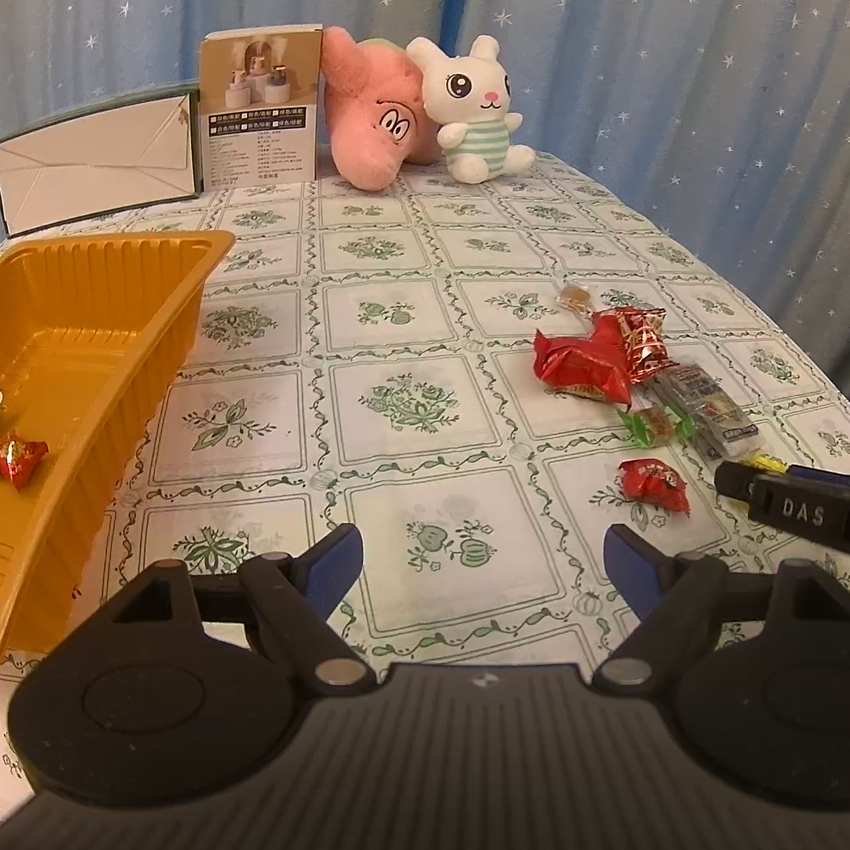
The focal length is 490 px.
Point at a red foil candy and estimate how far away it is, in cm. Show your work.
Pixel: (647, 479)
Edges: (650, 503), (662, 461)
Apparent size = sqrt((662 - 650)^2 + (503 - 461)^2) = 44 px
Physical size ≈ 2.2 cm
Distance = focal length * physical size / apparent size = 490 * 2.2 / 44 = 24.5 cm
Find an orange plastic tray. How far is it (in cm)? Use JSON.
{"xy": [84, 325], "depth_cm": 26.0}
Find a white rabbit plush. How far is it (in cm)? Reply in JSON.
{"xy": [465, 89], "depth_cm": 45.0}
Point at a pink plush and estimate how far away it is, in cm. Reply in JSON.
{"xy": [378, 125], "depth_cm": 46.4}
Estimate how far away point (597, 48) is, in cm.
63.6
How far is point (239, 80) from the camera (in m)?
0.376
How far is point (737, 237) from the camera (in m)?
0.909
